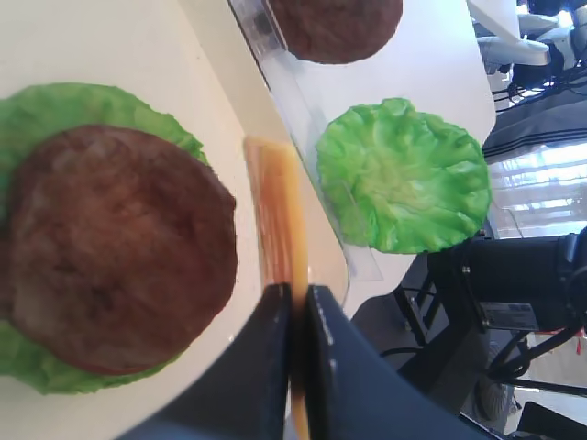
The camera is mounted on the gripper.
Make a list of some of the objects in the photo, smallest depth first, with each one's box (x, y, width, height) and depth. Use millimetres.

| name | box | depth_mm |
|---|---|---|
| green lettuce leaf | [0, 83, 207, 311] | 160 |
| brown burger patty | [9, 126, 229, 248] | 161 |
| brown burger patty | [268, 0, 135, 64] | 261 |
| green lettuce leaf | [316, 98, 176, 156] | 296 |

